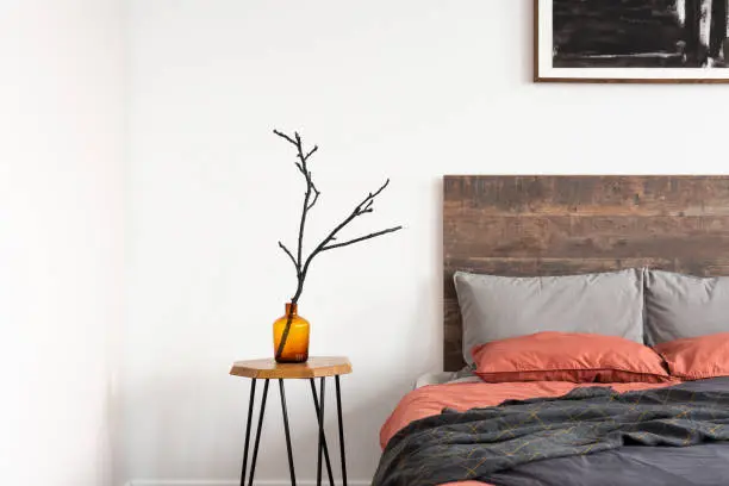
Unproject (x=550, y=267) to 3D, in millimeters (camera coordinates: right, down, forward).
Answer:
(772, 101, 3635)

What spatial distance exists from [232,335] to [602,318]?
150 centimetres

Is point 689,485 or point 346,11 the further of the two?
point 346,11

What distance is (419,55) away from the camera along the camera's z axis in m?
3.70

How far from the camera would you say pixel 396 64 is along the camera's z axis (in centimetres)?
370

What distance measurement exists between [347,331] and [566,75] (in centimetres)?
141

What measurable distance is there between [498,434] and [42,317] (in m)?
1.44

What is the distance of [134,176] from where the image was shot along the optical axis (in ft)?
12.1

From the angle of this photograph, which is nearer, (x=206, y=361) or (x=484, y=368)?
(x=484, y=368)

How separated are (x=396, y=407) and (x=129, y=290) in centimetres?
123

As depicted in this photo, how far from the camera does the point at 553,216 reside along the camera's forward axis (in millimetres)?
3637

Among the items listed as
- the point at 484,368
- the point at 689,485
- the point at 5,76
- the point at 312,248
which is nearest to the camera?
the point at 689,485

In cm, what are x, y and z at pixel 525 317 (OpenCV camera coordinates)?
(62, 29, 339)

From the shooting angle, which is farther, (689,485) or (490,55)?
(490,55)

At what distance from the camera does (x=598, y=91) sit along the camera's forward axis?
12.1ft

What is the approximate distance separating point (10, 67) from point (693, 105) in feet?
8.78

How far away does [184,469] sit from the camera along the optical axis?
12.0 feet

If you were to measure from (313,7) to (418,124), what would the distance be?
2.18 feet

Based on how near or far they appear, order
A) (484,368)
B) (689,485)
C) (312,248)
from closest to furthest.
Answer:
(689,485)
(484,368)
(312,248)

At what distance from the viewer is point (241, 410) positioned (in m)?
3.66

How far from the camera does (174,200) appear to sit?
3.68 metres

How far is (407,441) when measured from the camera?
2225 mm

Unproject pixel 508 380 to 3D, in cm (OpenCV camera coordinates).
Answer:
(51, 48, 309)
